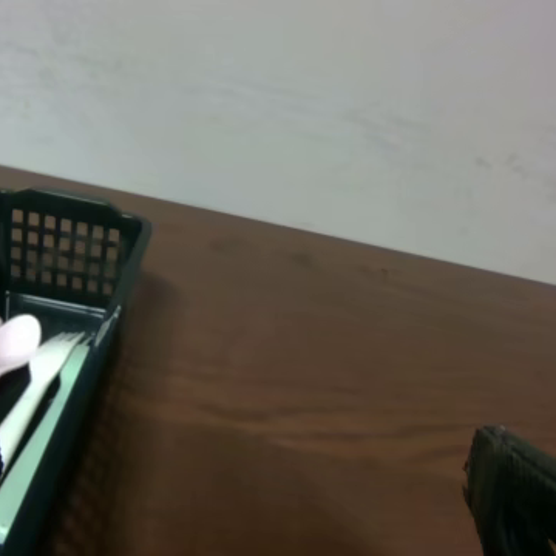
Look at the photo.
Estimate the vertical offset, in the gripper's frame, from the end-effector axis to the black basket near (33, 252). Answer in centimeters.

Move 6.8 cm down.

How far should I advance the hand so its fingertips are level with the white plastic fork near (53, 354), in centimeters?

It's 19.5 cm.

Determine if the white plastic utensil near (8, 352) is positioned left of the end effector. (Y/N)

Y

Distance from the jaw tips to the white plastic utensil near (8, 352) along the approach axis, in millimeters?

Something like 192 mm.

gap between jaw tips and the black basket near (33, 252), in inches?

About 12.5 in from the black basket near (33, 252).

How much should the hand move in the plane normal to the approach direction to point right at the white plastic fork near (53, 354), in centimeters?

Go 11.2 cm left and 10.6 cm down.

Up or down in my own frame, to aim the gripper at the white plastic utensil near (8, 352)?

It's down in the gripper's frame.

